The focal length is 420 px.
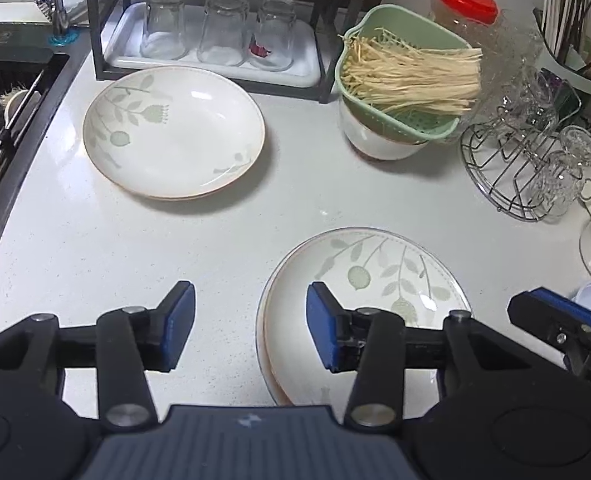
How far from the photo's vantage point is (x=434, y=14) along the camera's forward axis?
0.484 metres

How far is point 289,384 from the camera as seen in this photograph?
12.25 inches

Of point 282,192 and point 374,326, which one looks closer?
point 374,326

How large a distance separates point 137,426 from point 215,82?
16.81 inches

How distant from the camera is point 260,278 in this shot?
365 millimetres

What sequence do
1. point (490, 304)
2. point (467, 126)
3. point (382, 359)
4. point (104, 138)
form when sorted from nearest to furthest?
point (382, 359) → point (104, 138) → point (490, 304) → point (467, 126)

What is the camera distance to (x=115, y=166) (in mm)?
369

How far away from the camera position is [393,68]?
38.3 centimetres

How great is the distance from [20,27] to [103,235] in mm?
396

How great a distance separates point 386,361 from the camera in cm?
8.3

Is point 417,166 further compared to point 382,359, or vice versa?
point 417,166

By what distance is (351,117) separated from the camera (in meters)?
0.406

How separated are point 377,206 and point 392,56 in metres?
0.159

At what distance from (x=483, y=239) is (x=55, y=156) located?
480 millimetres

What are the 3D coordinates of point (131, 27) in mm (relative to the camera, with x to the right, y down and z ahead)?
(-216, -283, 474)

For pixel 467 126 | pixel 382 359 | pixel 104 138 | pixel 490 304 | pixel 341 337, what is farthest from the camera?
pixel 467 126

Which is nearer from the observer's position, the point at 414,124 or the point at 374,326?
the point at 374,326

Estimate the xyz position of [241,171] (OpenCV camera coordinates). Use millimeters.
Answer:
(-49, -62, 375)

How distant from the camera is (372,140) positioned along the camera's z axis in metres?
0.410

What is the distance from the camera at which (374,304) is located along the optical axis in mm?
371

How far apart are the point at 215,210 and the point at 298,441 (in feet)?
1.128

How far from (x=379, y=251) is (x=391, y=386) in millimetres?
312

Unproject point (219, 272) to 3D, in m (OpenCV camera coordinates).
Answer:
(-0.066, 0.029, 0.358)
